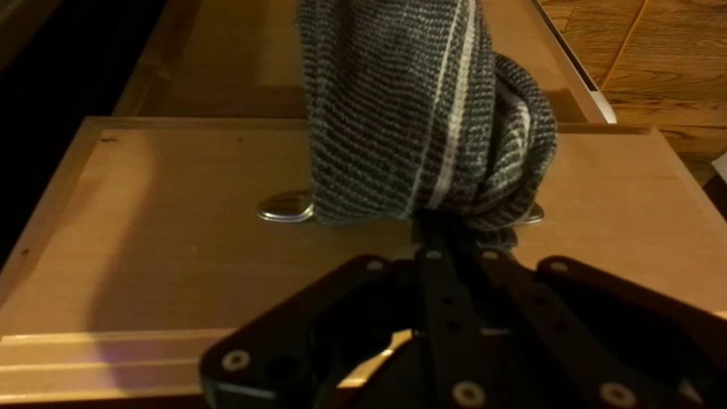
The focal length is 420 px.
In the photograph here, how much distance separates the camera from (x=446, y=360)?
0.081 metres

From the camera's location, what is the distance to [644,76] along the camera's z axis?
1223mm

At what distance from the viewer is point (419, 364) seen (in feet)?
0.267

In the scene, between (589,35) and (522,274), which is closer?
(522,274)

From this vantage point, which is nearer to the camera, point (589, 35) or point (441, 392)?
point (441, 392)

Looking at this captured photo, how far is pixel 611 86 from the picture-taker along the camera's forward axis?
1241 millimetres

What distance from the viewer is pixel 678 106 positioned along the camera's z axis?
131.4cm

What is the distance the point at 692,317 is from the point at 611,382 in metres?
0.034

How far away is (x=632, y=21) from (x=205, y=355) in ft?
4.379

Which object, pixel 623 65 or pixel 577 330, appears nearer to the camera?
pixel 577 330

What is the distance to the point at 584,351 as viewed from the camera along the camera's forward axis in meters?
0.083

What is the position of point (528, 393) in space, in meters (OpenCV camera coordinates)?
(0.030, 0.035, 0.077)

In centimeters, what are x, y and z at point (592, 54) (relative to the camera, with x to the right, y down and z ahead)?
(63.0, -42.1, 115.7)

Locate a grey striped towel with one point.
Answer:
(392, 113)

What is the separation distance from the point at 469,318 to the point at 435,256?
1.40 inches

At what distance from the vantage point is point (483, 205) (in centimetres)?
15.5

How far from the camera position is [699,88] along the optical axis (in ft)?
4.159
